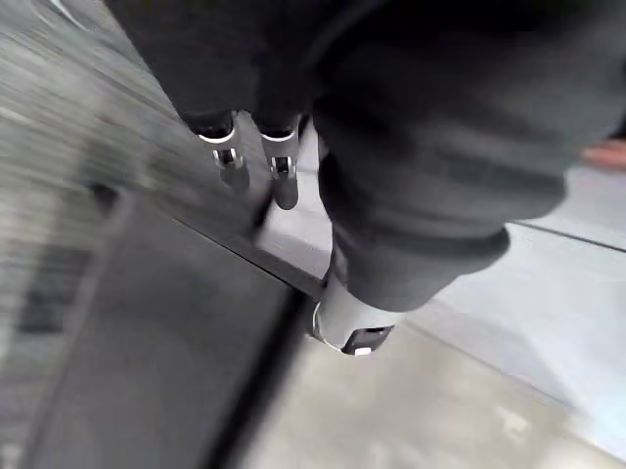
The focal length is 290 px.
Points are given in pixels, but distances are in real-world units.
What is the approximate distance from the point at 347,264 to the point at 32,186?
0.68 meters

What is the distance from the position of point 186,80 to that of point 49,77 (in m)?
0.63

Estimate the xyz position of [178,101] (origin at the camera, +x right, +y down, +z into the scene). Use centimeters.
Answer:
(-3.4, -3.3, 6.8)

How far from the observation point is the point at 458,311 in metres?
0.57

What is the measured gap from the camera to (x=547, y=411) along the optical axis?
5.46 inches

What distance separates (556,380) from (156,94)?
89.4cm

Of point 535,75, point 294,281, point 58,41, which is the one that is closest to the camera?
point 535,75

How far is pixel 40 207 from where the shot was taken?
0.53 m

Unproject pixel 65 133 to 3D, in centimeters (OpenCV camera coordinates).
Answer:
(-45.3, -19.5, 51.3)

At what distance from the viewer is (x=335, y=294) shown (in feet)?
0.31

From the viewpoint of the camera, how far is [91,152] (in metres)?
0.55

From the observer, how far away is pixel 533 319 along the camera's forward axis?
0.51 metres

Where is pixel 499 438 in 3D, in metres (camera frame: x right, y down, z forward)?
(0.084, 0.093, 0.141)

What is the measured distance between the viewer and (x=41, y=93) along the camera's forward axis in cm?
47.2

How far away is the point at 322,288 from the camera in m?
0.20

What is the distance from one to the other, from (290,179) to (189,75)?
103 mm

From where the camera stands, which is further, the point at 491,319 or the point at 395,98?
the point at 491,319

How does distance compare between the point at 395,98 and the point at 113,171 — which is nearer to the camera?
the point at 395,98

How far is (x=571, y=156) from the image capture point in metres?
0.04

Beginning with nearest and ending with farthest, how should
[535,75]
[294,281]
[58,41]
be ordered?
[535,75], [294,281], [58,41]

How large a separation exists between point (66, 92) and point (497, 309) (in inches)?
33.16

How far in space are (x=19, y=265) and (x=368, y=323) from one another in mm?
713

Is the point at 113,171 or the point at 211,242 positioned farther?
the point at 113,171
